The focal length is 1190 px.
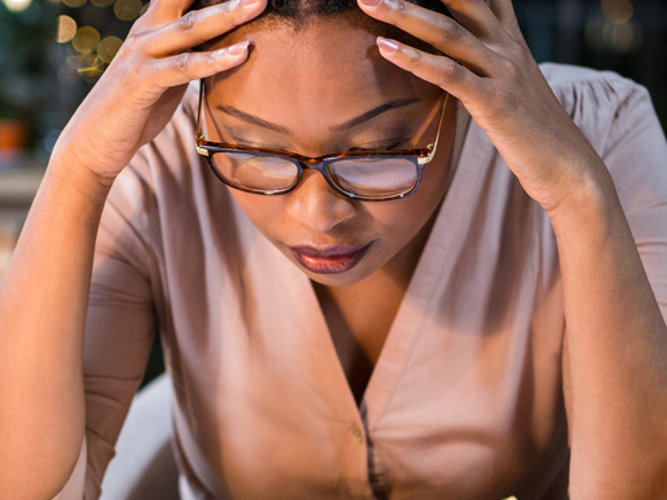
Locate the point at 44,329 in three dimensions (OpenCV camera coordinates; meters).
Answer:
(-0.24, 0.07, 0.99)

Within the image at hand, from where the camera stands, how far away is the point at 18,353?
3.22 ft

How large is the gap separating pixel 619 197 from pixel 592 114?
0.33 feet

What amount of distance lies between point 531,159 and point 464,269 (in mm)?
249

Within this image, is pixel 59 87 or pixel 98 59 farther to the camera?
pixel 59 87

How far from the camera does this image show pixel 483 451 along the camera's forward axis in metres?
1.13

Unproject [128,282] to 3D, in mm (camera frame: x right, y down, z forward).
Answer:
(-197, 31, 1140)

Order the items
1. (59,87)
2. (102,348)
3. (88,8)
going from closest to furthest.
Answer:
(102,348) < (59,87) < (88,8)

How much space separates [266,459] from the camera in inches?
45.2

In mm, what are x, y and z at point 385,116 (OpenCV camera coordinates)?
(39, -101, 913)

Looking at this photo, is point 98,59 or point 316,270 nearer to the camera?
point 316,270

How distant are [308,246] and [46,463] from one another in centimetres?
29

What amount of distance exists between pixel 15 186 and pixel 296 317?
2.40 m

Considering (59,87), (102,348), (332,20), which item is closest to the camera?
(332,20)

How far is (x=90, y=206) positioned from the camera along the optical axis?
100 centimetres

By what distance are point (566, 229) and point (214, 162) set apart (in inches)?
11.0

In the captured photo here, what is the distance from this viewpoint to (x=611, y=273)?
0.93 meters

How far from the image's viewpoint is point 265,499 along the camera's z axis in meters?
1.17

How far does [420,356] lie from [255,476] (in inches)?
8.0

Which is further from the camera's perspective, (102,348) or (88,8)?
(88,8)

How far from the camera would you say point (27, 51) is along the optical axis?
13.7ft

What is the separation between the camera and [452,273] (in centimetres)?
113

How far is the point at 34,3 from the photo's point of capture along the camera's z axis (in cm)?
427
